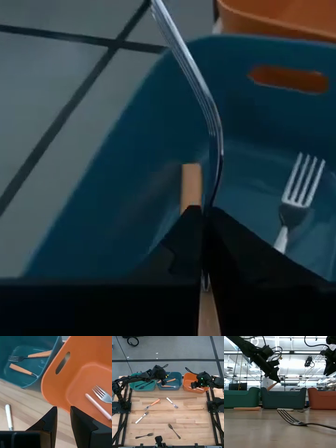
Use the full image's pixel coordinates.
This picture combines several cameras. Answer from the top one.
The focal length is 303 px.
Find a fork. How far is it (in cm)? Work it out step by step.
Position in the image: (297, 191)
Edge pixels: (281, 197), (309, 208)
Apparent size = sqrt((309 - 281)**2 + (208 - 197)**2) = 30 px
Actual size ~ 2.6 cm
Depth = focal length * actual size / apparent size = 303 * 2.6 / 30 = 26.3 cm
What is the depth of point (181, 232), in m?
0.08
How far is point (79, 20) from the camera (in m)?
2.12
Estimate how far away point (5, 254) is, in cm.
125.7
